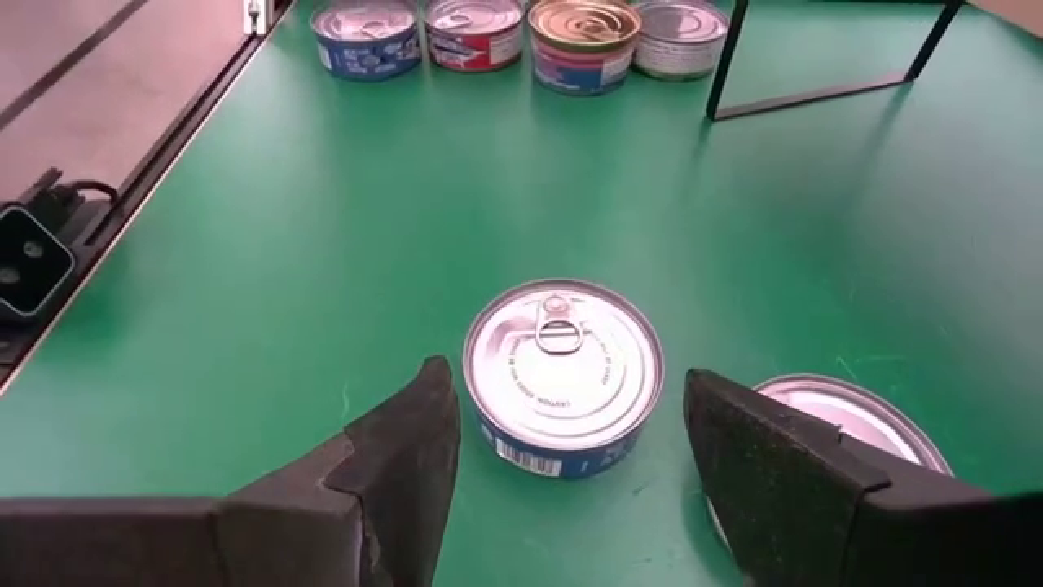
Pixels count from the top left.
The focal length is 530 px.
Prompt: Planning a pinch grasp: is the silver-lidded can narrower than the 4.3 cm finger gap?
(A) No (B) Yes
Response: A

